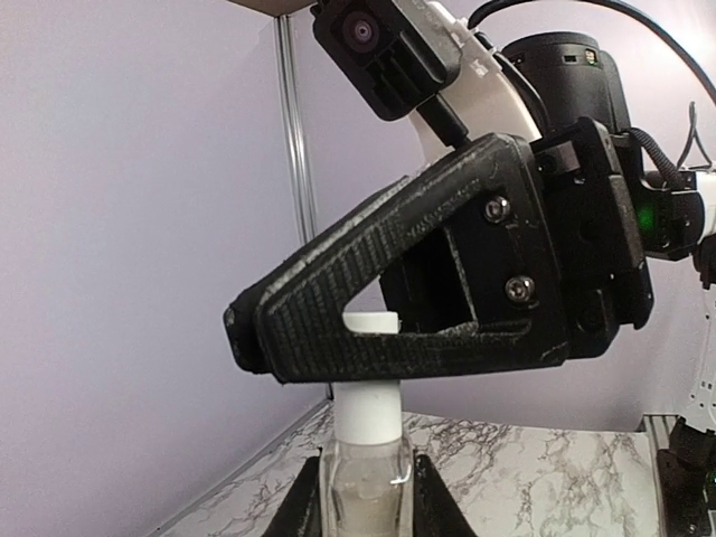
<question>I'd like the distance from the camera to pixel column 554, row 137.</question>
<answer>9.9 cm</answer>
<question>please estimate depth for pixel column 179, row 502</question>
<answer>53.7 cm</answer>
<question>Compute the depth of the white cap at pixel column 369, row 417 in camera coordinates.</question>
<answer>8.0 cm</answer>
<question>I need to know which of pixel column 373, row 368 and pixel column 316, row 196 is farther from the camera.</question>
<answer>pixel column 316, row 196</answer>
<question>How distant is the white cap at pixel column 369, row 417 from pixel column 323, row 67?</question>
<answer>82.3 cm</answer>
<question>Range to pixel column 323, row 67?</question>
<answer>73.8 cm</answer>
<question>Quick one: depth of pixel column 216, row 18?</question>
<answer>60.2 cm</answer>
